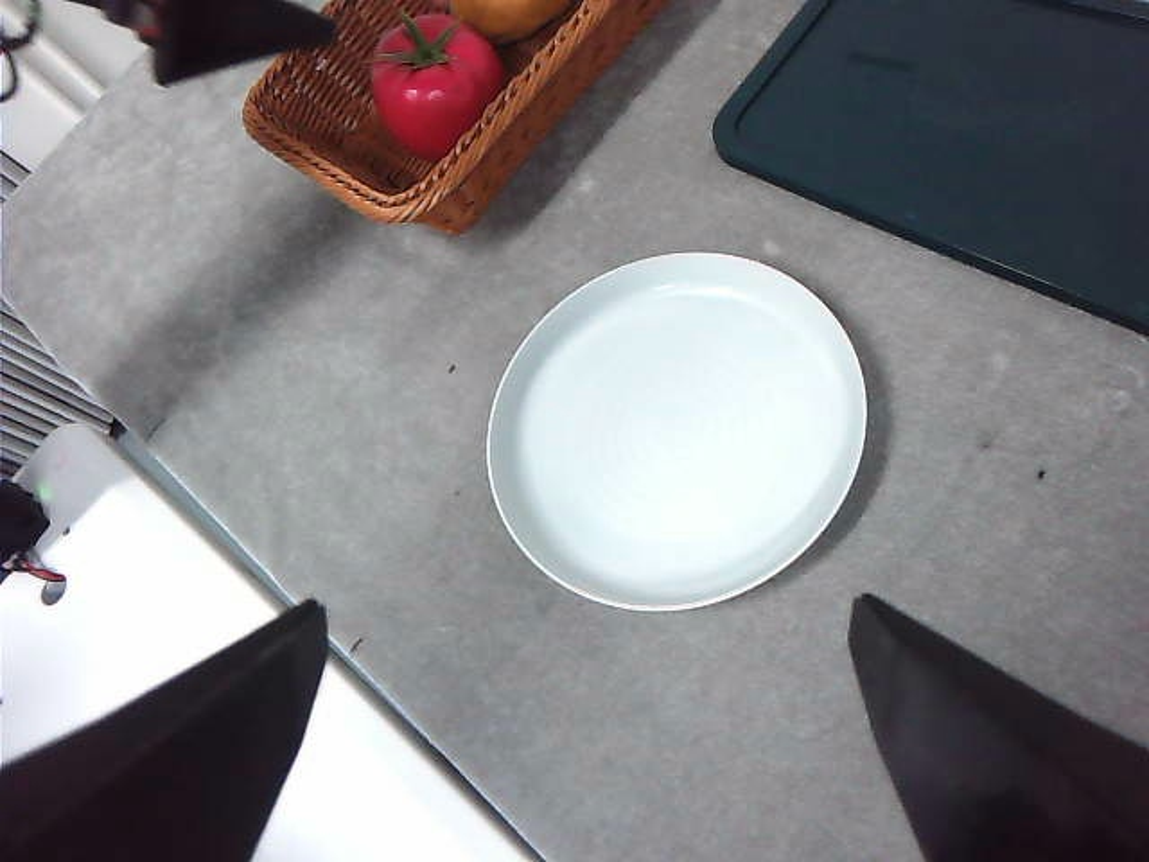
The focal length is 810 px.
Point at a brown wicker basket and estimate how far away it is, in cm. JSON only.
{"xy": [309, 108], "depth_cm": 54.0}
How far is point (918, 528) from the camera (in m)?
0.347
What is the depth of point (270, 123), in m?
0.510
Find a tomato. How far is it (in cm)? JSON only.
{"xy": [437, 72], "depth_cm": 46.2}
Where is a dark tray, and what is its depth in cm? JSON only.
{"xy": [975, 126], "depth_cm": 40.6}
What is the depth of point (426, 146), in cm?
48.6
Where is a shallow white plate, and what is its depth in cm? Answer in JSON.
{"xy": [675, 435], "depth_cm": 39.7}
